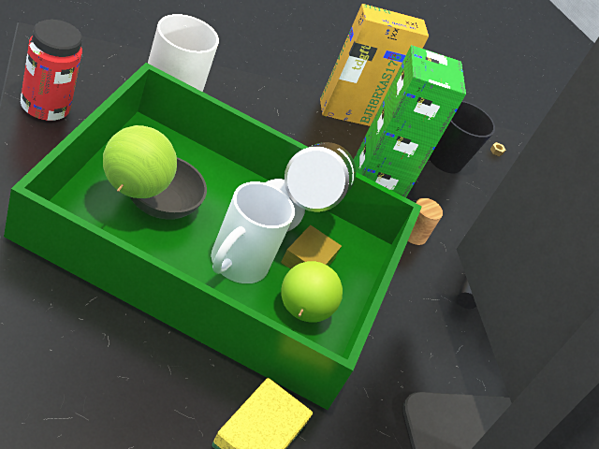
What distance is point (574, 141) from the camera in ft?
2.901

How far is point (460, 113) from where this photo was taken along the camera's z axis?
4.362ft

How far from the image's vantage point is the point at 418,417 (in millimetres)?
976

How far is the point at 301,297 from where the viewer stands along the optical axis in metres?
0.983

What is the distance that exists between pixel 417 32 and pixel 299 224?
12.90 inches

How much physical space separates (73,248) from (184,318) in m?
0.140

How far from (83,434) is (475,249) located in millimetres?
484

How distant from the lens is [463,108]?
1.324 metres

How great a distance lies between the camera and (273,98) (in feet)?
4.308

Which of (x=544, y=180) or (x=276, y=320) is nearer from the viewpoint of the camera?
(x=544, y=180)

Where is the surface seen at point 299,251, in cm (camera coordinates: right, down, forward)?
(-0.1, 3.2, 106.9)

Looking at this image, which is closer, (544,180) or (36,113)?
(544,180)

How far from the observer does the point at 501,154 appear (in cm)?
140.6

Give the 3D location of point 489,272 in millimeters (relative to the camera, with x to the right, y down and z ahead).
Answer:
(214, 54, 1002)

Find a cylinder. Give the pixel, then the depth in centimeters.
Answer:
(425, 221), 115.9 centimeters

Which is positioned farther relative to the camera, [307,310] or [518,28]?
[518,28]

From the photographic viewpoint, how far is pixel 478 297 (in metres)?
1.016

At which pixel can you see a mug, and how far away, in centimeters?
(250,237), 98.3 centimeters

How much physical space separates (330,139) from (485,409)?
1.519 feet
